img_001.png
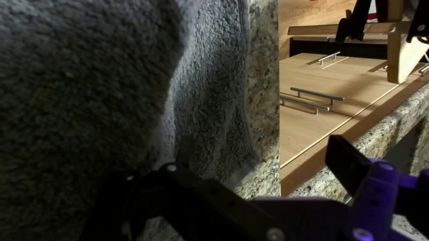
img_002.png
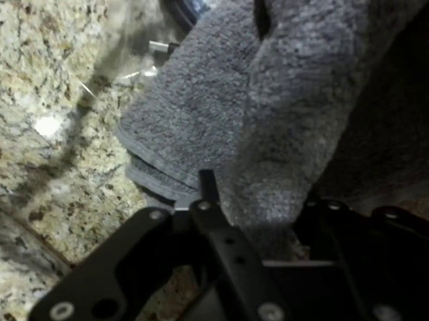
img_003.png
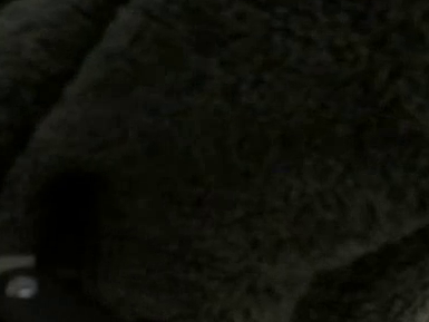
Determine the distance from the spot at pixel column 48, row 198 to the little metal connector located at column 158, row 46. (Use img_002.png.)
About 5.0 in
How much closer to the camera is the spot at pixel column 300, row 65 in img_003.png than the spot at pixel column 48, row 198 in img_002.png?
2.6 in
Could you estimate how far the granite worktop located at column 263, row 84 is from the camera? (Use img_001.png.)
About 11.0 in
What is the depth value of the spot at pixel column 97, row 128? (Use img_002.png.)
About 9.5 in
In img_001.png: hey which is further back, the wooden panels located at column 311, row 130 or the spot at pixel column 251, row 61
The wooden panels located at column 311, row 130
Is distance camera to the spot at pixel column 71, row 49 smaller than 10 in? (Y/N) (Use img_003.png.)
Y
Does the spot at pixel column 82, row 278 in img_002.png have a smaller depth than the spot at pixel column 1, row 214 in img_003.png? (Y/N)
Y
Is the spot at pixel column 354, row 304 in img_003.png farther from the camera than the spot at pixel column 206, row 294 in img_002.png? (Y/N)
Y
